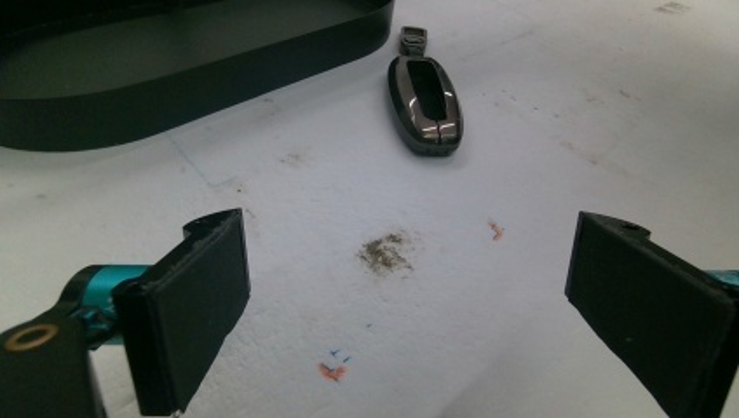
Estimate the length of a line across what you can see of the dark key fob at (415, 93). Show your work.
Actual span: about 3.7 cm
Edges: (393, 99), (450, 85)
Span in the image = sqrt((450 - 393)^2 + (99 - 85)^2) = 59 px
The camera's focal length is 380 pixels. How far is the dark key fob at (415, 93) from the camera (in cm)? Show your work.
Depth = focal length * actual span / span in the image = 380 * 3.7 / 59 = 23.8 cm
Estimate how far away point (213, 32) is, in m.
0.280
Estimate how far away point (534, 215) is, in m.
0.192
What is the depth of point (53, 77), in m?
0.226
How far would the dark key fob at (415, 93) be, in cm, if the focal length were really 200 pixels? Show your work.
Depth = focal length * actual span / span in the image = 200 * 3.7 / 59 = 12.5 cm
